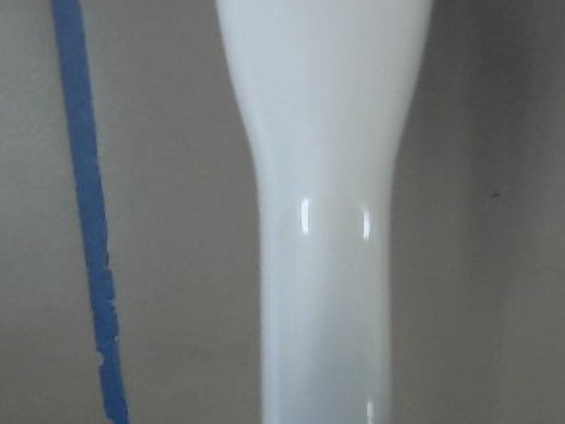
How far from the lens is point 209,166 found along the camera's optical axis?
0.896 feet

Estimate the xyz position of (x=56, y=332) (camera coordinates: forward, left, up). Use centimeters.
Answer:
(29.7, 9.2, -4.9)

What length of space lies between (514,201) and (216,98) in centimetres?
11.9

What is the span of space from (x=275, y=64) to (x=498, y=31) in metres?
0.162

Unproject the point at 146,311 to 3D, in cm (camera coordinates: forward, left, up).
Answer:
(29.5, 5.5, -4.0)

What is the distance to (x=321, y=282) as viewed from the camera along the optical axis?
0.122 m

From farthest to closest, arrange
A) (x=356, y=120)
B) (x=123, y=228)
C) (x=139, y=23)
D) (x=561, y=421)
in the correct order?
(x=561, y=421), (x=123, y=228), (x=139, y=23), (x=356, y=120)

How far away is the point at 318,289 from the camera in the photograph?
122mm

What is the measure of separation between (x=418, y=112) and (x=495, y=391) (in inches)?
5.07

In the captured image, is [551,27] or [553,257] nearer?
[551,27]

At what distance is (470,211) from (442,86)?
0.165 feet

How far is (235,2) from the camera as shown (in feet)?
0.406

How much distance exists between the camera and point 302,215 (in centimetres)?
12.3

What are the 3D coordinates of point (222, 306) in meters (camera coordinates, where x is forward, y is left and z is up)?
(0.295, 0.024, -0.038)

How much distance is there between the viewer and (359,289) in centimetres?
12.3

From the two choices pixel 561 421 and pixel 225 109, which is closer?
pixel 225 109

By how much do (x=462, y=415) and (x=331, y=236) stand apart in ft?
0.738

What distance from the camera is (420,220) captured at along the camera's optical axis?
28.4 centimetres

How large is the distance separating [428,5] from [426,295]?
0.610 ft

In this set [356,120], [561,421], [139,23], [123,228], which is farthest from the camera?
[561,421]

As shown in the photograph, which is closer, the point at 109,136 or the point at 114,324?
the point at 109,136

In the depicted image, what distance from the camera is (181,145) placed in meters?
0.270

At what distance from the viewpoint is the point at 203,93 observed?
26.3 centimetres
